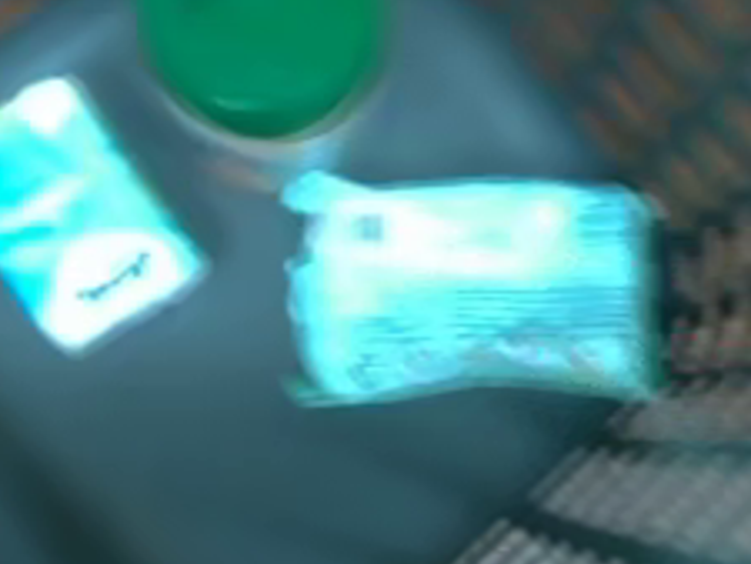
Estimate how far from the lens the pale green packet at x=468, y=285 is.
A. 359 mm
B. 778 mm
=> A. 359 mm
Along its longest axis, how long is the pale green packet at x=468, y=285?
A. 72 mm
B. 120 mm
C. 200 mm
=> B. 120 mm
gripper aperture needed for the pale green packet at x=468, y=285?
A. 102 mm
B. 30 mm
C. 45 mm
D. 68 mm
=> D. 68 mm
